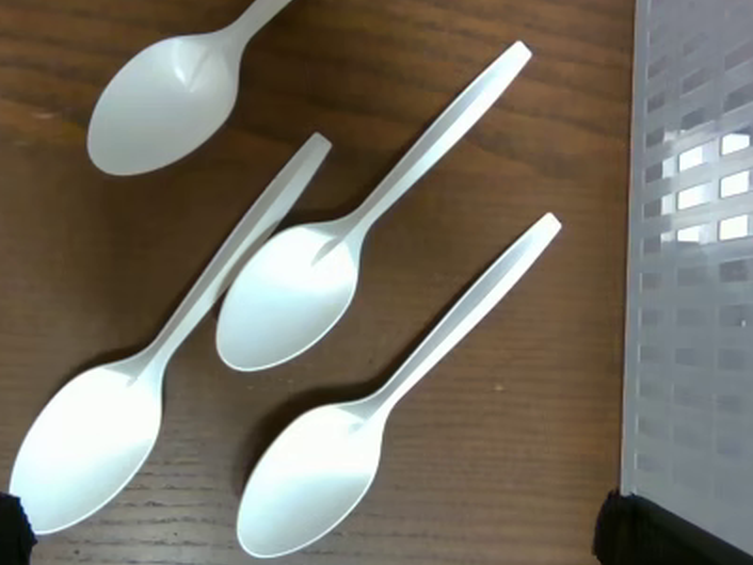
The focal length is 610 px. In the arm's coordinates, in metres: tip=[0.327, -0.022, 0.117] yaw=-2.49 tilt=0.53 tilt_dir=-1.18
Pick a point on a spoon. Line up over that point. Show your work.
Spoon: at (296, 281)
Where the gripper would land: (252, 423)
Error right in the image ≈ 0.013 m
Error up in the image ≈ 0.050 m
Image right, in the arm's axes = (cos(yaw), sin(yaw)) = (cos(-2.49), sin(-2.49)) = (-0.795, -0.606)
Image up, in the arm's axes = (-sin(yaw), cos(yaw)) = (0.606, -0.795)
Move = error right * image right + error up * image up = 0.013 * (-0.795, -0.606) + 0.050 * (0.606, -0.795) = (0.020, -0.048) m
Goal = tip + move = (0.327, -0.022) + (0.020, -0.048) = (0.347, -0.070) m
Distance to move = sqrt(0.020^2 + (-0.048)^2) = 0.052 m
Lined up already (within 0.02 m)? 0.052 >= 0.02, so no
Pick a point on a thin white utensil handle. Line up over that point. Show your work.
Thin white utensil handle: at (514, 262)
Where the gripper would land: (252, 423)
Error right in the image ≈ 0.099 m
Error up in the image ≈ 0.061 m
Image right, in the arm's axes = (cos(yaw), sin(yaw)) = (cos(-2.49), sin(-2.49)) = (-0.795, -0.606)
Image up, in the arm's axes = (-sin(yaw), cos(yaw)) = (0.606, -0.795)
Move = error right * image right + error up * image up = 0.099 * (-0.795, -0.606) + 0.061 * (0.606, -0.795) = (-0.042, -0.108) m
Goal = tip + move = (0.327, -0.022) + (-0.042, -0.108) = (0.285, -0.130) m
Distance to move = sqrt((-0.042)^2 + (-0.108)^2) = 0.116 m
Lined up already (within 0.02 m)? 0.116 >= 0.02, so no
